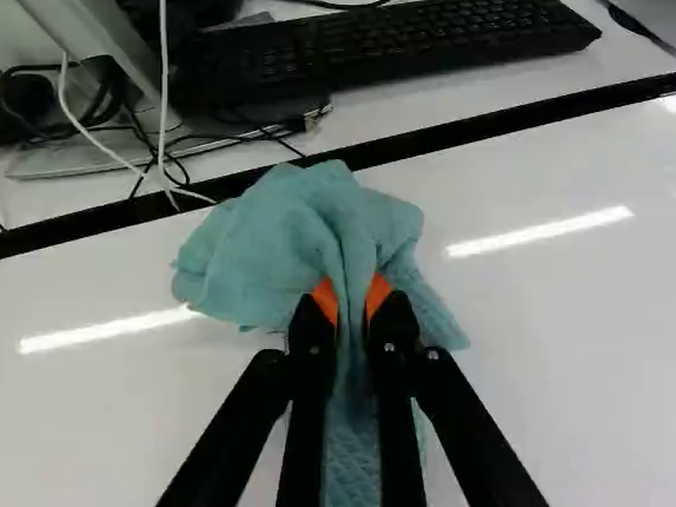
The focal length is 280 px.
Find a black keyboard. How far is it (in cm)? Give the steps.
Location: (326, 53)
Opposite edges: (177, 76), (574, 12)
Size in the image = √((574 - 177)² + (76 - 12)²) = 402 px
Real size ≈ 43.1 cm
Depth = focal length · real size / size in the image = 280 · 43.1 / 402 = 30.0 cm
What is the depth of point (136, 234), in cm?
24.8
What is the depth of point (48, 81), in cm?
32.3
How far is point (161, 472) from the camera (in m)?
0.170
